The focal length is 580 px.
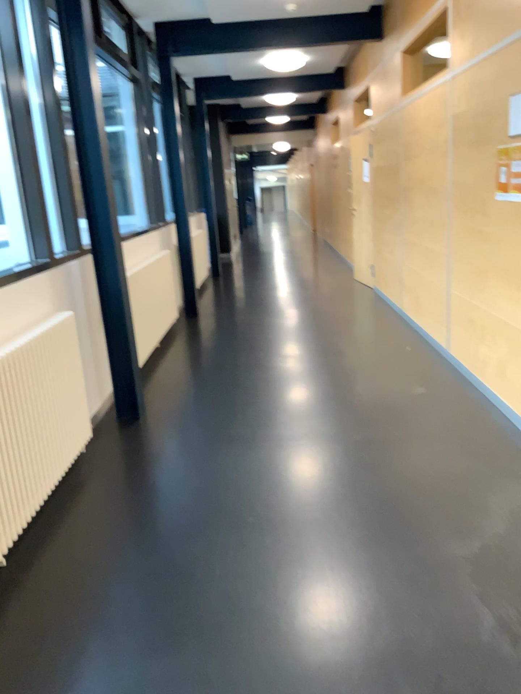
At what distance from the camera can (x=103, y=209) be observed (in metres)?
3.49

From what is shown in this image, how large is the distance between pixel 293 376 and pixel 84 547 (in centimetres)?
223

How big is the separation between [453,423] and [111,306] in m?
2.23

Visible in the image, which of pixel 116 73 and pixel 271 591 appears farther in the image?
pixel 116 73

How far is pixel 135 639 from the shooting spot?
75.7 inches

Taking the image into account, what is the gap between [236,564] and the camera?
7.49 ft

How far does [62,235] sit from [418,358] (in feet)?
9.08

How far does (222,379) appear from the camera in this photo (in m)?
4.47

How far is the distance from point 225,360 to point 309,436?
1649mm

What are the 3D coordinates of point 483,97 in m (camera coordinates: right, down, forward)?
(1.34, -1.44, 3.46)

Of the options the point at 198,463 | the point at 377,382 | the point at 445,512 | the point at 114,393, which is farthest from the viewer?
the point at 377,382

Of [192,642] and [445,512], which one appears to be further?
[445,512]

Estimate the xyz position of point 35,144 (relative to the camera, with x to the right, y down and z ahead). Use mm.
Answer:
(-1248, -1091, 3234)

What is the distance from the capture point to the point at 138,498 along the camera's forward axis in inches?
111

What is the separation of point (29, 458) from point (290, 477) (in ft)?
4.05

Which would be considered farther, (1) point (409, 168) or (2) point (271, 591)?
(1) point (409, 168)

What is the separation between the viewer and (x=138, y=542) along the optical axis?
247 cm

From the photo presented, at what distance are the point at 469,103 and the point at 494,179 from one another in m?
0.76

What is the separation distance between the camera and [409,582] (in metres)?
2.09

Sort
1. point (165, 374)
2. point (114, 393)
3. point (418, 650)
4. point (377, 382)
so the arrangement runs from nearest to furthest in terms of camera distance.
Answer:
point (418, 650) < point (114, 393) < point (377, 382) < point (165, 374)

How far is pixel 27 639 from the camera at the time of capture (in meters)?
1.94

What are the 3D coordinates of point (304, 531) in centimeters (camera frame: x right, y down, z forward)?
(19, 82, 246)

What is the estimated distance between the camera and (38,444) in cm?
260
